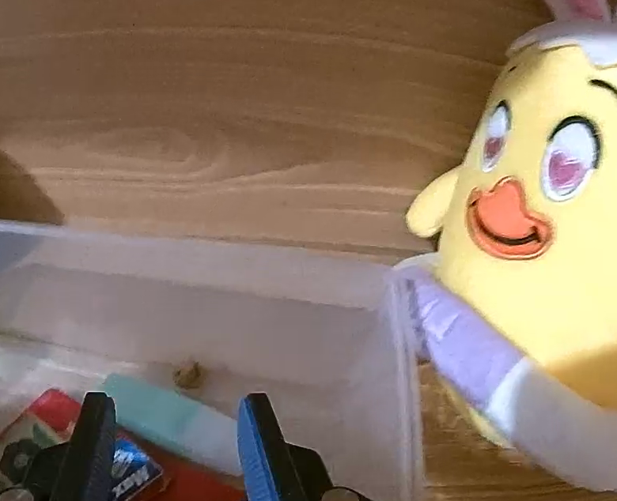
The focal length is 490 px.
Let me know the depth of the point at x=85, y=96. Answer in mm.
245 millimeters

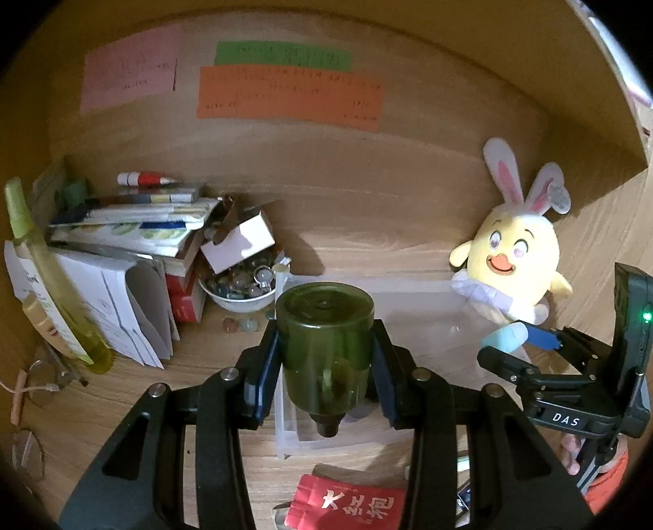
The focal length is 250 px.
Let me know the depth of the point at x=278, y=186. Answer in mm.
287 millimeters

